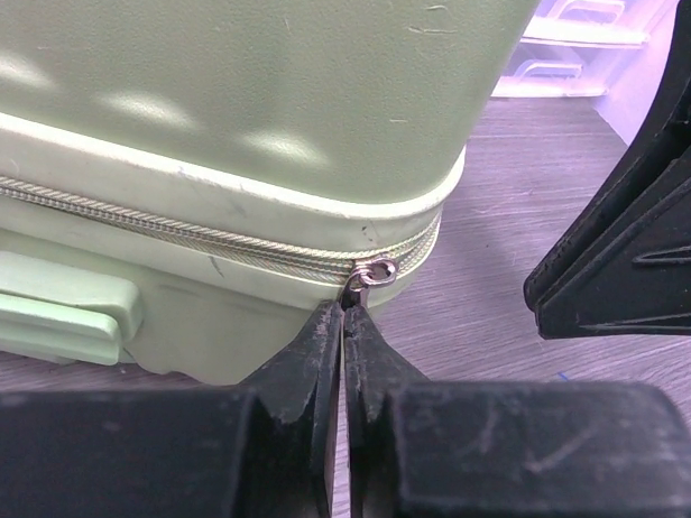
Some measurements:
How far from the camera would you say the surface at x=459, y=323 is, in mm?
302
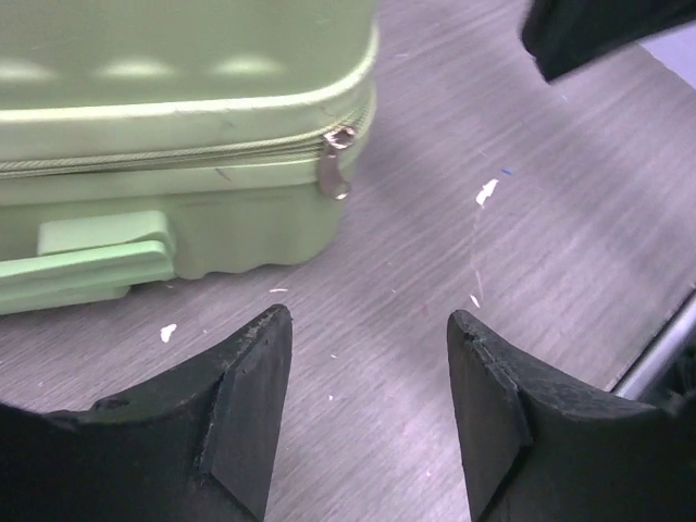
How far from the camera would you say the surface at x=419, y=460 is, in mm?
252
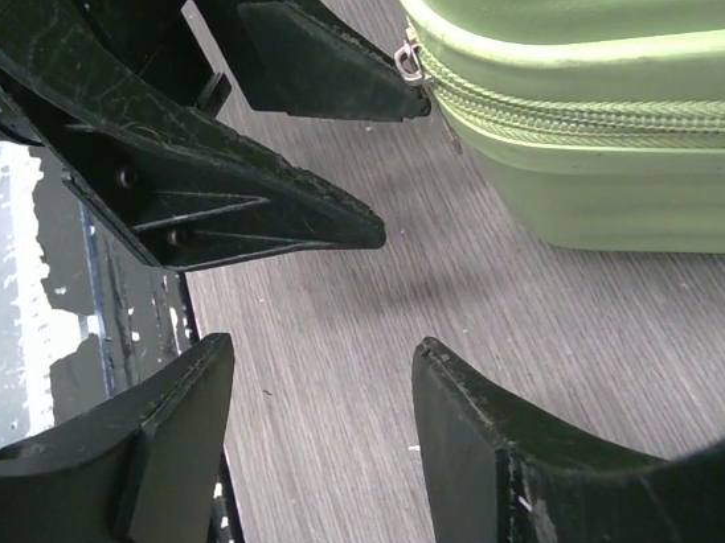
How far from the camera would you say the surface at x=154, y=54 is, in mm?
187
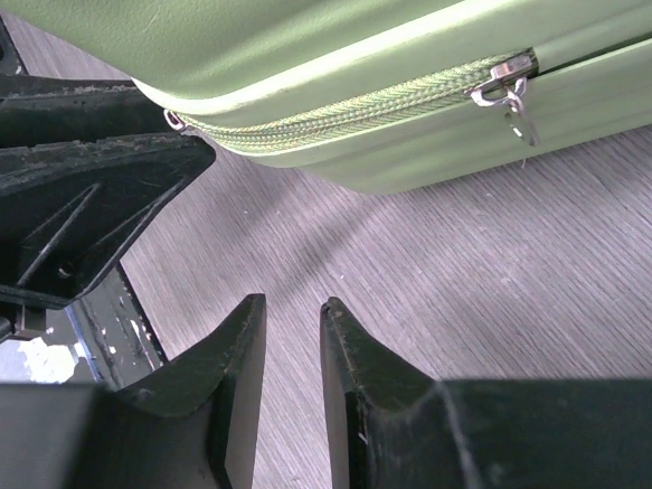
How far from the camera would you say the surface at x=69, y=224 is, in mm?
156
